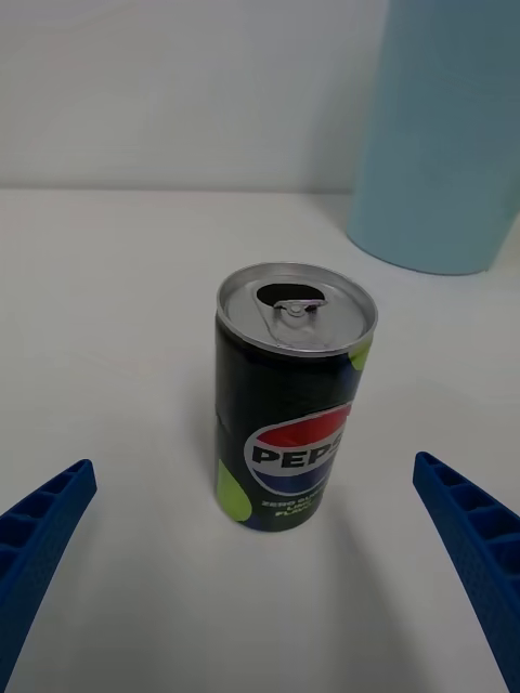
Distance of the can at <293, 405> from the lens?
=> 12.8 centimetres
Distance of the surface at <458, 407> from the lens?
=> 24.0 centimetres
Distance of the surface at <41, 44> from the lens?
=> 40.8 centimetres
